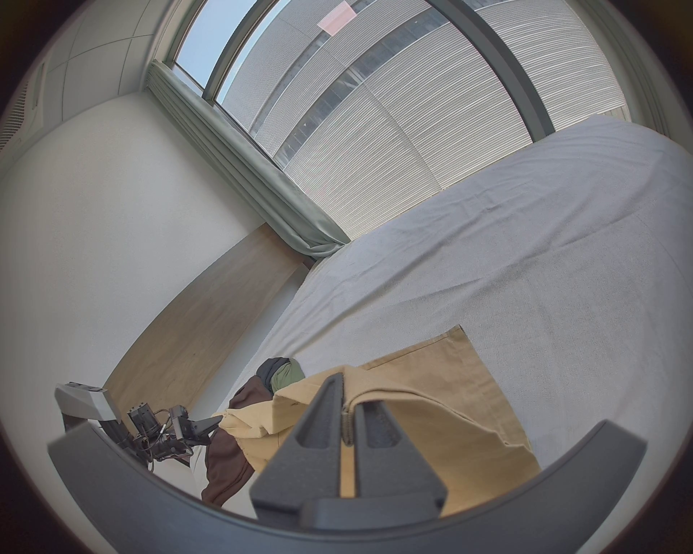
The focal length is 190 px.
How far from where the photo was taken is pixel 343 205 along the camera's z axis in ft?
3.871

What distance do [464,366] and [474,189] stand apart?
2.217 feet

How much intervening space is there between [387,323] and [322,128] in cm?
110.2

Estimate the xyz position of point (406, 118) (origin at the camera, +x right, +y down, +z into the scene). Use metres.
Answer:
(0.308, -0.818, 0.755)

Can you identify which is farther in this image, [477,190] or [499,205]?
[477,190]

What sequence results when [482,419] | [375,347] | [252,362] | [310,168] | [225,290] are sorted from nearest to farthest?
[482,419]
[375,347]
[252,362]
[225,290]
[310,168]

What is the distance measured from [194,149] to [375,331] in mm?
1771

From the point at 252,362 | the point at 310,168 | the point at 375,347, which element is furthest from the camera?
the point at 310,168

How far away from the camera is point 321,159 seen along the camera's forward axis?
1.025 meters

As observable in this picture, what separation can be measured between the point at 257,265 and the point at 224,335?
0.462 m

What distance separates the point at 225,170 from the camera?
1.037 meters

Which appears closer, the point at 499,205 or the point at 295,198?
the point at 499,205

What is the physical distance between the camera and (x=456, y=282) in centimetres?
35.0

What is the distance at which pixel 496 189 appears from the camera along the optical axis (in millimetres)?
472

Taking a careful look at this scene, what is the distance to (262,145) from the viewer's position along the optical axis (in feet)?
3.420

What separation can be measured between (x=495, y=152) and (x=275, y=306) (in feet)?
5.009

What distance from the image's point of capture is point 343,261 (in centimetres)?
98.7

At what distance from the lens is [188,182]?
0.948 m

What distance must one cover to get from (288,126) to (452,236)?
3.749ft

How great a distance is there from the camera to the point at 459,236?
1.481 ft

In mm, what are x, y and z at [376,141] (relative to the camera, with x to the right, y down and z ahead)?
(163, -741, 878)

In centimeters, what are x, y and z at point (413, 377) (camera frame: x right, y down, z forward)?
(10.4, 15.5, 26.1)

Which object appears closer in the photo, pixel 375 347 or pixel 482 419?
pixel 482 419
